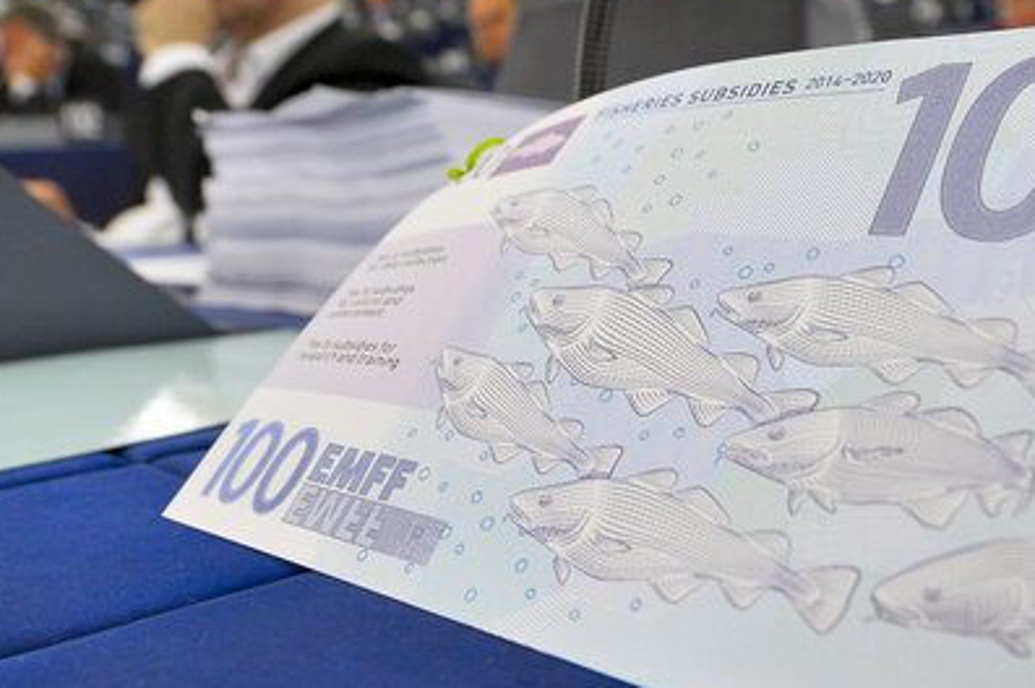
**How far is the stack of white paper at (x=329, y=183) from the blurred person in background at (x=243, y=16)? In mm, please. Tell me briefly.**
Approximately 1096 mm.

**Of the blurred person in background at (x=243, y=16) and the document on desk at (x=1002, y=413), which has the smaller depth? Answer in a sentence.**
The document on desk sits closer.

